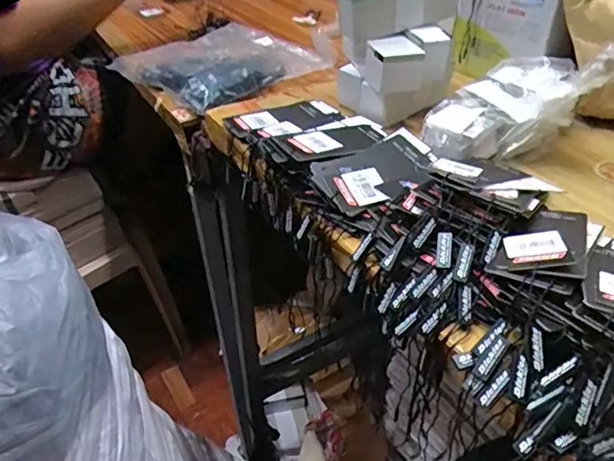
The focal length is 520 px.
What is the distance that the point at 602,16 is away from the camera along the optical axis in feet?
1.616

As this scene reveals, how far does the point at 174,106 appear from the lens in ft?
2.105

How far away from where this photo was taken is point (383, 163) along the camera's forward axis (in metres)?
0.442

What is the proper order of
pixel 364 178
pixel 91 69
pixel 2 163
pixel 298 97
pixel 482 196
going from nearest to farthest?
pixel 482 196, pixel 364 178, pixel 298 97, pixel 2 163, pixel 91 69

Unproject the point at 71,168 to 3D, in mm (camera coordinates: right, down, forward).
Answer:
(-456, -120, 1004)

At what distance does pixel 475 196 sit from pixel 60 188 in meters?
0.902

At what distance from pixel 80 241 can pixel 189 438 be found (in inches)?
18.68

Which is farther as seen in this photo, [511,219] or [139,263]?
[139,263]

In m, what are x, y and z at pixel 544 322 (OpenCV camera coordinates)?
(0.137, 0.053, 0.297)

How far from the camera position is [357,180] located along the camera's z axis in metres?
0.427

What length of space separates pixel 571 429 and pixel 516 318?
6.4cm

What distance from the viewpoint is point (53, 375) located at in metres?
0.426

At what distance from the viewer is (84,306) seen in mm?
525

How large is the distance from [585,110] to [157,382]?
1.116 meters

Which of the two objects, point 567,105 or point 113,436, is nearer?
point 567,105

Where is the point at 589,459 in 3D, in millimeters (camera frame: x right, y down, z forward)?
(142, 115, 260)

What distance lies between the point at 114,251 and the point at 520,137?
0.936 m

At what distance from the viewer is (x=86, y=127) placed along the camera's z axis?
1.010 metres

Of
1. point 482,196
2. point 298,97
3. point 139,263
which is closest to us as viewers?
point 482,196

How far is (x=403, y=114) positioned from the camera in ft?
1.833

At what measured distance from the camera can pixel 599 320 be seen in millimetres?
270

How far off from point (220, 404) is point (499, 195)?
1056 mm

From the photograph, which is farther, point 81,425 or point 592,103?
point 592,103
